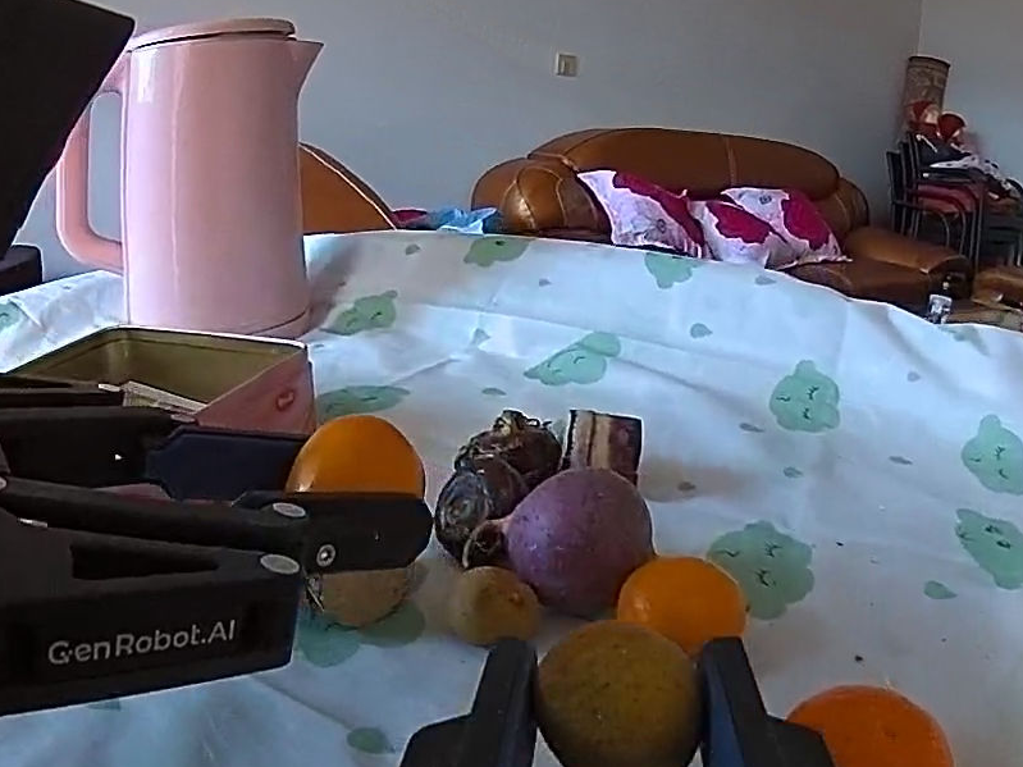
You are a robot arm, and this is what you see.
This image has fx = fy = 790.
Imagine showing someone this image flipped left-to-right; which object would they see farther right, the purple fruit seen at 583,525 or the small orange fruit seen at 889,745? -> the purple fruit
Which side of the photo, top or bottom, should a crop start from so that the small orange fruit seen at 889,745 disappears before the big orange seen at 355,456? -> bottom
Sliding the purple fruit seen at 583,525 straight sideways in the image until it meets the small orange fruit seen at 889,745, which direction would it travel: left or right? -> right
